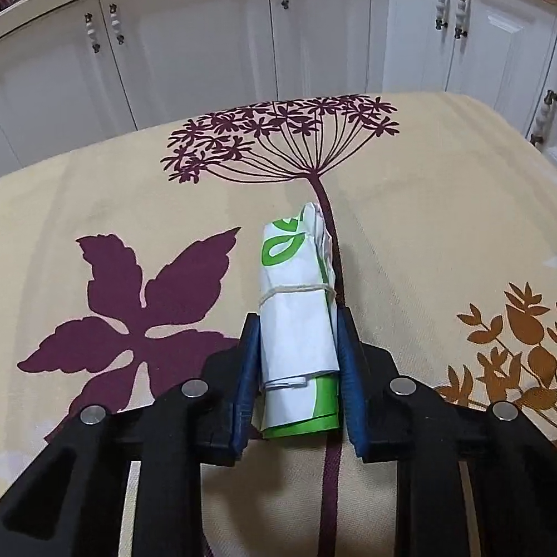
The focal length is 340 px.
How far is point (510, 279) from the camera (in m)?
0.142
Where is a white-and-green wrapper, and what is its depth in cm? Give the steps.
Pixel: (297, 315)
Opposite edges: (260, 320), (335, 319)
Size in the image = √((335 − 260)² + (320 − 319)²) = 75 px
Actual size ≈ 2.5 cm
Distance from the camera = focal length × actual size / size in the image = 340 × 2.5 / 75 = 11.3 cm
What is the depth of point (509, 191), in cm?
18.1
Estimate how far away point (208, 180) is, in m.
0.199
